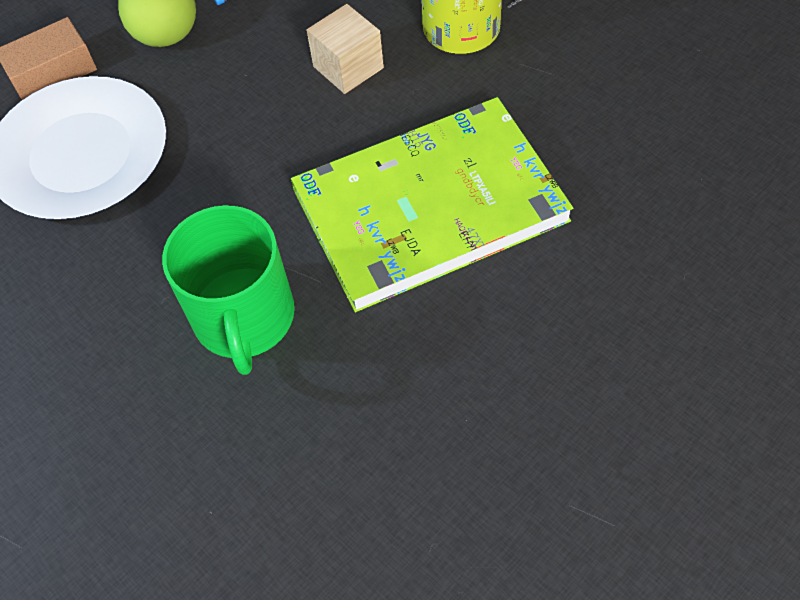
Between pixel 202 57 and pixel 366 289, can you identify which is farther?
pixel 202 57

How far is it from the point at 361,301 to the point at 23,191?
13.22 inches

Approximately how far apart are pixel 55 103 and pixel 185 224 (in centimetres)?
27.7

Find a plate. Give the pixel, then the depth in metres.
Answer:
(78, 147), 0.915 metres

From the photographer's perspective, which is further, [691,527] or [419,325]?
[419,325]

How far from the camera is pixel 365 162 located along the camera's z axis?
0.87 meters

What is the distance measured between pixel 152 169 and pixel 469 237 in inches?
11.76

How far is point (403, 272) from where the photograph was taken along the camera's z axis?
0.81m

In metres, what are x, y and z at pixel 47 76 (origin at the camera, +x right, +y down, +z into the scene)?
(-0.343, -0.217, 0.943)

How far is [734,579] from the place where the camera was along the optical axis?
687 mm

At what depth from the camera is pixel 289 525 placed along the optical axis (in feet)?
2.38

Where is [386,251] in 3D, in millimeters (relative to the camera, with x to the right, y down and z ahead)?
(-11, -41, 818)

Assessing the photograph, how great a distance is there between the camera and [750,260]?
0.82 meters

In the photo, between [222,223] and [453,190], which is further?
[453,190]

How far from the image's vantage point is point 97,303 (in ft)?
2.73

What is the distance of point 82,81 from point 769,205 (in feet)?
2.14

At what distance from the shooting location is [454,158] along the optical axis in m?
0.86

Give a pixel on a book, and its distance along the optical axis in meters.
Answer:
[429, 202], 0.841 meters

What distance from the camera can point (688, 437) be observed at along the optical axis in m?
0.74
